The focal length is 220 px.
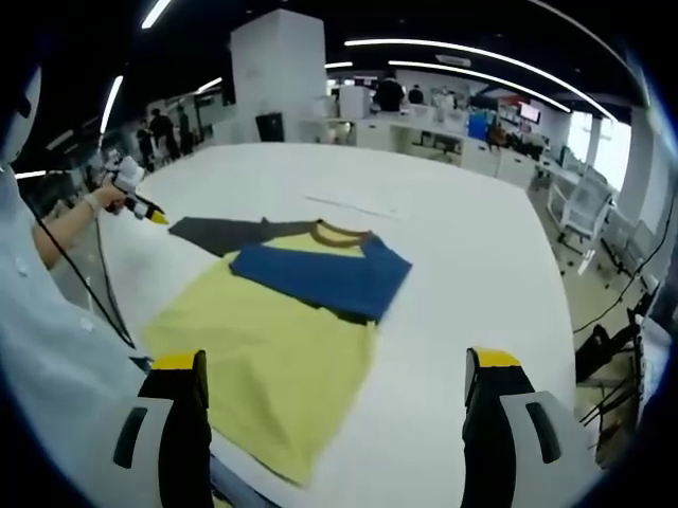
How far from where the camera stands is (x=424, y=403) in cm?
21.1

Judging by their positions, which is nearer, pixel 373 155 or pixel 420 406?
pixel 420 406

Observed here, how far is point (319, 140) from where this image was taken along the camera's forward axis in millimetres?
2982

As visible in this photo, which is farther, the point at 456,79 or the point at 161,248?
the point at 456,79

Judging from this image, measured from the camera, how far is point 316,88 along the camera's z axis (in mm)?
2682

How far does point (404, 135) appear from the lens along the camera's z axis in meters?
2.467

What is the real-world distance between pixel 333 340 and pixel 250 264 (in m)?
0.222

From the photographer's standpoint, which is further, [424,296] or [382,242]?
[382,242]

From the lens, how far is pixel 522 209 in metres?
0.579

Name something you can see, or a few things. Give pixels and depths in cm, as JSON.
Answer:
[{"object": "brown-trimmed collar", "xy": [348, 238], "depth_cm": 46.4}, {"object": "thin pale strip", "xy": [345, 203], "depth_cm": 58.9}, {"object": "dark sheet", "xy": [218, 232], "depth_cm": 51.7}]

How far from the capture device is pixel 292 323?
0.314 metres

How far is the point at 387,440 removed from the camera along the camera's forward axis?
7.14 inches

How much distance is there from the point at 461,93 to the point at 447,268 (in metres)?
6.387

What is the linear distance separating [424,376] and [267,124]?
9.605ft

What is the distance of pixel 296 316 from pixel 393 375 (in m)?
0.162

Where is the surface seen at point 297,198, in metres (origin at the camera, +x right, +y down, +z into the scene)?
(-0.109, -0.163, 0.628)

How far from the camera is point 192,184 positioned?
0.853 meters

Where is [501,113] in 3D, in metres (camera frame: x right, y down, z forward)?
(3.944, -3.350, 3.408)
